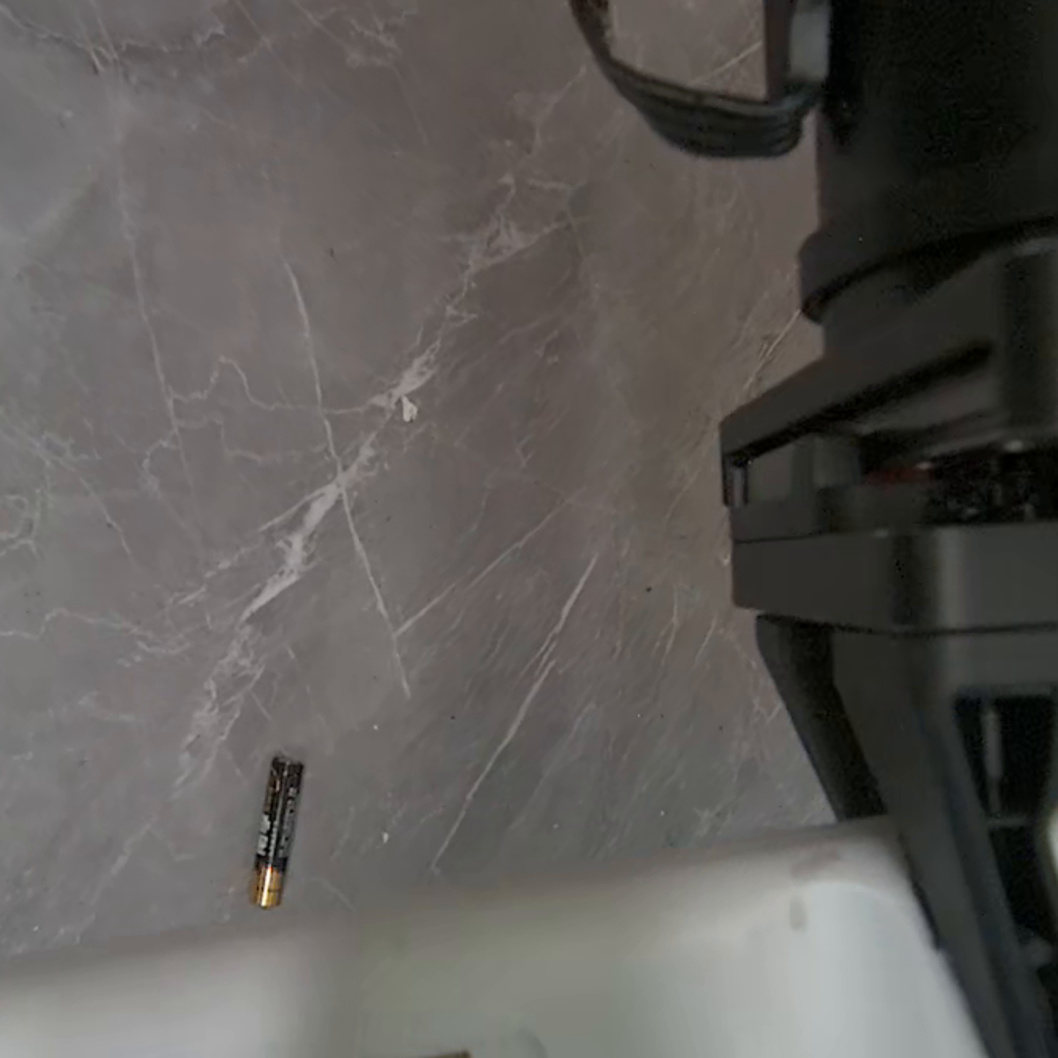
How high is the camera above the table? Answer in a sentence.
It's 12.9 inches up.

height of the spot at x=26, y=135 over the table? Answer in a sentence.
It's 0.0 inches up.

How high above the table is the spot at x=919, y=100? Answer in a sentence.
It's 10.1 inches up.

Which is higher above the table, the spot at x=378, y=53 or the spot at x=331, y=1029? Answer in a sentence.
The spot at x=331, y=1029 is higher.

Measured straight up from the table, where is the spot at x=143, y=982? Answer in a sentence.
It's 8.1 inches up.

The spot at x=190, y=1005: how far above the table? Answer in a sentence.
It's 8.3 inches up.

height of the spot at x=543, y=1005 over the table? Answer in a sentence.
It's 9.1 inches up.

